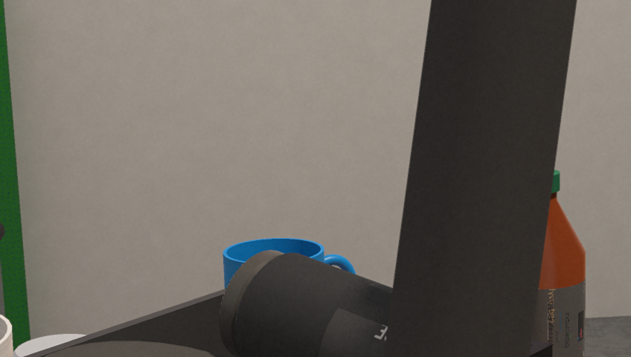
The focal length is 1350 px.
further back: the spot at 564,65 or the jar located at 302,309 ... the jar located at 302,309
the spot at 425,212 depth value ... 1.5 feet
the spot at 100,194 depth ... 13.3 feet
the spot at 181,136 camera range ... 13.2 feet
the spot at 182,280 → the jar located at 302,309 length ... 10.9 feet
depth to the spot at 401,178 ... 13.4 feet
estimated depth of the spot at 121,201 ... 13.3 feet
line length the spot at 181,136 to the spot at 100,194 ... 1.0 feet
